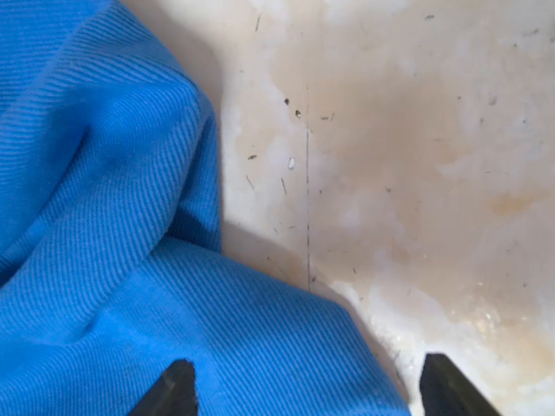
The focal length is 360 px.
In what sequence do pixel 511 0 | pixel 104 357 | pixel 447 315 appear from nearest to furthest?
pixel 511 0 → pixel 447 315 → pixel 104 357

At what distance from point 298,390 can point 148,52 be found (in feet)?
0.386

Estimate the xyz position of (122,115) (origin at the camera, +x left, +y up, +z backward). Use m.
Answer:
(0.053, 0.030, -0.126)

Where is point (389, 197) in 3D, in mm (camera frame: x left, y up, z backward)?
(-39, 4, -122)

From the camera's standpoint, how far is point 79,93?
0.117 metres

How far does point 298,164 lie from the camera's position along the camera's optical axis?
127 mm

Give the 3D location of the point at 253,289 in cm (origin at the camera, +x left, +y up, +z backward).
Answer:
(0.8, -2.6, -12.8)

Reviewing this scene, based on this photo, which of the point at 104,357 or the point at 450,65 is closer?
the point at 450,65

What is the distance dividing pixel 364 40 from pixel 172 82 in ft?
0.212

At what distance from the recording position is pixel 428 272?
0.403 ft

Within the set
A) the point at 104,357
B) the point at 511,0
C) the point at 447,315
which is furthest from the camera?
the point at 104,357

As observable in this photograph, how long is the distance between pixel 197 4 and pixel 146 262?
0.086 metres

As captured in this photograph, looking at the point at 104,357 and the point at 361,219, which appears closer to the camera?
the point at 361,219

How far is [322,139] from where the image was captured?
124 millimetres

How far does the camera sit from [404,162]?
0.119 metres

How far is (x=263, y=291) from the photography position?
128 mm

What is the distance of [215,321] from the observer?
0.413ft

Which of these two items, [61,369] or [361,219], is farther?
[61,369]

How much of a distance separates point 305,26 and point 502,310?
0.373 ft

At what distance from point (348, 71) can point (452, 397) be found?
0.093 metres

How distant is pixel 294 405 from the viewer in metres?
0.126

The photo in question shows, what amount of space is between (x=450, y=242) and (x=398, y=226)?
0.018 m

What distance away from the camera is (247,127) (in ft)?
0.424
